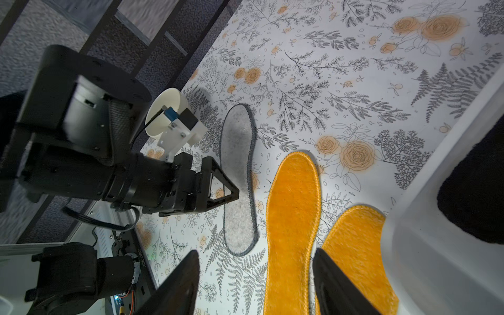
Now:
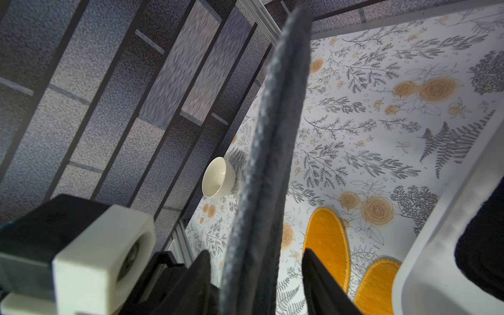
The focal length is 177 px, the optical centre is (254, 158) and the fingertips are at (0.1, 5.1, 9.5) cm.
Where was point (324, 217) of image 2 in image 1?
[297, 163]
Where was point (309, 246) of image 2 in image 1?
[276, 195]
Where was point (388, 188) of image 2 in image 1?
[372, 132]
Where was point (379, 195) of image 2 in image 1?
[362, 140]
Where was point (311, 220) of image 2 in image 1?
[281, 167]
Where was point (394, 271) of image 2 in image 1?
[370, 217]
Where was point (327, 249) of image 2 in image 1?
[296, 197]
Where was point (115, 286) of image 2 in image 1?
out of view
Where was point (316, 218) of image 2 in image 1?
[288, 163]
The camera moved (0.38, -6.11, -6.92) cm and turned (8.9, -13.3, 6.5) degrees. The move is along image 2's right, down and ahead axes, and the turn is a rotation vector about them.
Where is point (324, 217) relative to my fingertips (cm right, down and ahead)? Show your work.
Match in image 1: (297, 163)
Lens distortion: small, but non-square pixels can throw off triangulation
Depth ≈ 30.6 cm
Right of the camera ≈ 12.2 cm
Down from the camera ≈ 9.5 cm
Offset = (right, down, depth) - fingertips = (12.2, 9.5, 30.6) - (0.1, 5.1, 9.5) = (12.1, 4.4, 21.1) cm
Between the fingers? no
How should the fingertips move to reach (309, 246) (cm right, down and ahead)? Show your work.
Match in image 1: (276, 195)
Lens distortion: small, but non-square pixels can throw off triangulation
Depth ≈ 31.0 cm
Right of the camera ≈ 9.6 cm
Down from the camera ≈ 14.4 cm
Offset = (right, down, depth) - fingertips = (9.6, 14.4, 31.0) - (0.1, 5.1, 9.5) = (9.5, 9.3, 21.5) cm
Between the fingers? no
